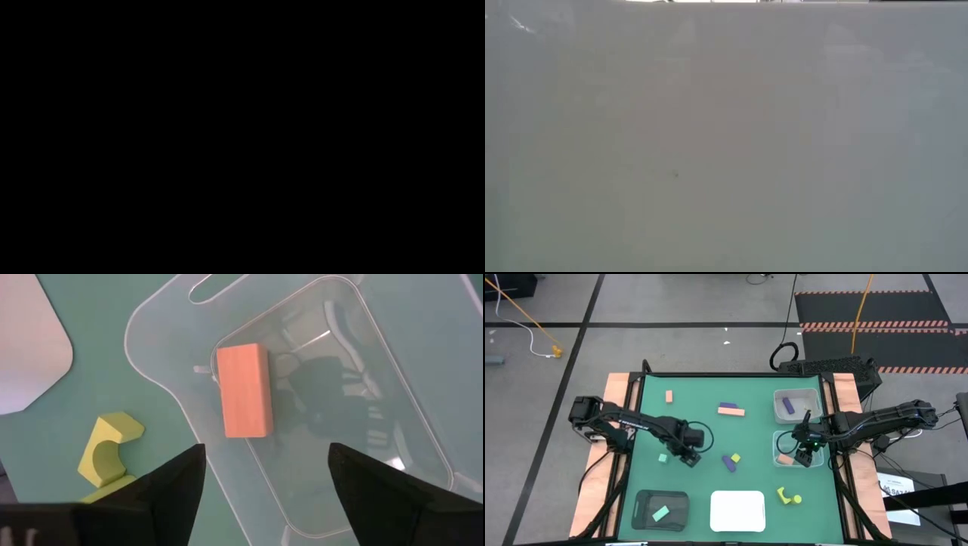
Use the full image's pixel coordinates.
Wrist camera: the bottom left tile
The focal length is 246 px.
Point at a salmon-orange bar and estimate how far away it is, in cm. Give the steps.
Position in the image: (243, 390)
Edge pixels: (241, 345), (248, 438)
Size in pixels = sqrt((248 - 241)^2 + (438 - 345)^2) = 93 px
True size ≈ 6.0 cm
Depth = focal length * true size / size in pixels = 246 * 6.0 / 93 = 15.9 cm
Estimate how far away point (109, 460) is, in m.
0.233
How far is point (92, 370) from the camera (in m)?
0.243
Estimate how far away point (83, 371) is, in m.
0.247
